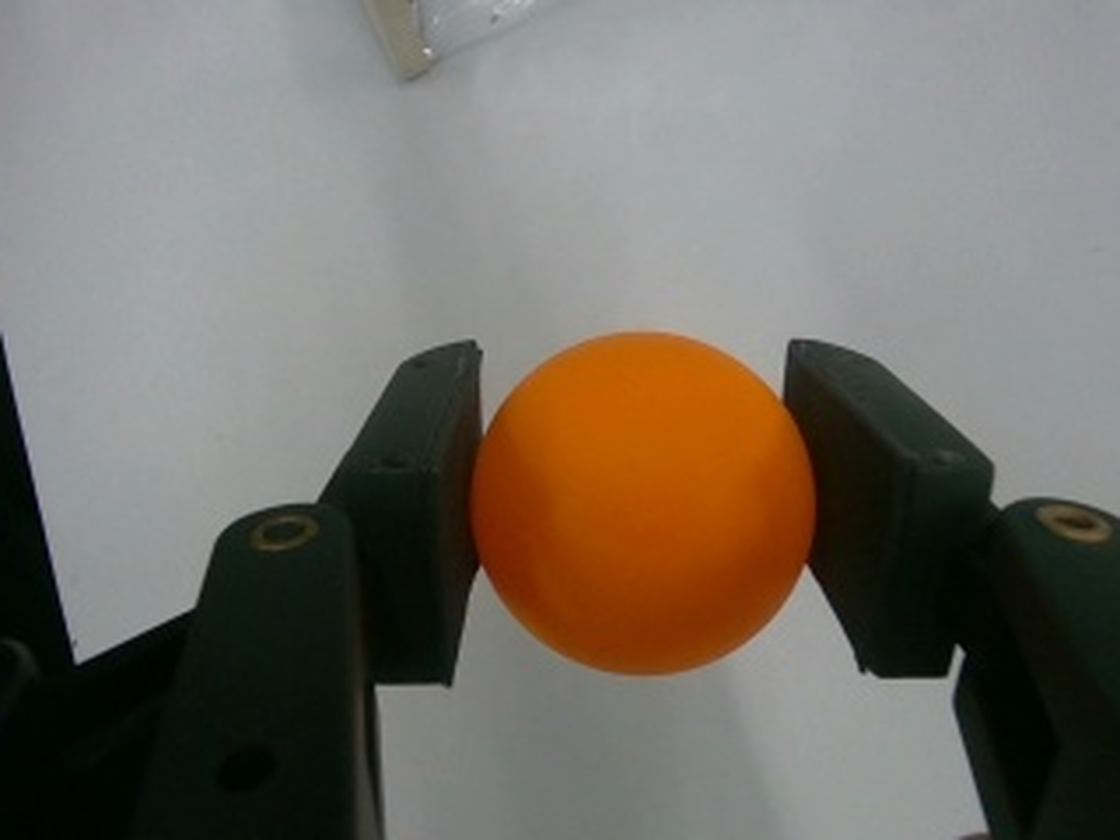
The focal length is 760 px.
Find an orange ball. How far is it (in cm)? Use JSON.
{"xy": [642, 495], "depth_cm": 8.8}
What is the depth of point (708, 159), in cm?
22.7
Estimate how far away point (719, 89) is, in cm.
22.9
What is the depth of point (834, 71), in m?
0.22
